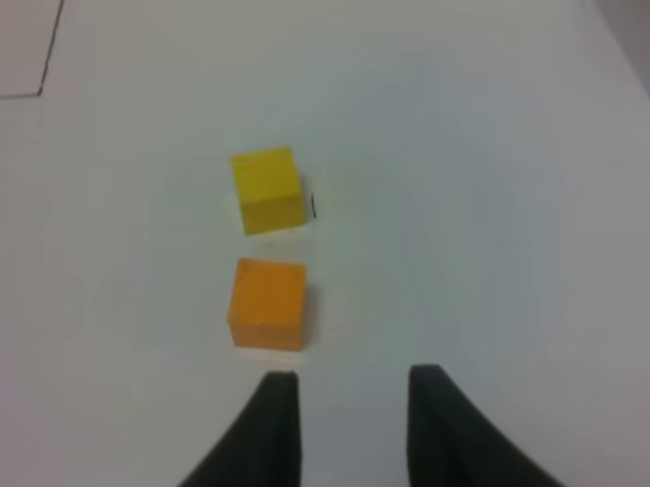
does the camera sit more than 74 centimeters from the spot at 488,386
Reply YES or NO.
NO

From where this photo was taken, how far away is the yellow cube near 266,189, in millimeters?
About 392 millimeters.

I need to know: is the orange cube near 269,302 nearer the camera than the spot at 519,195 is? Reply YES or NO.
YES

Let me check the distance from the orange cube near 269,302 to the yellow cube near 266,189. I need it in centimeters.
Estimated: 8 centimeters.

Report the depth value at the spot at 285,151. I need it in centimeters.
It's 41 centimeters away.

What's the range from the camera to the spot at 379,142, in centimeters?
About 47 centimeters.

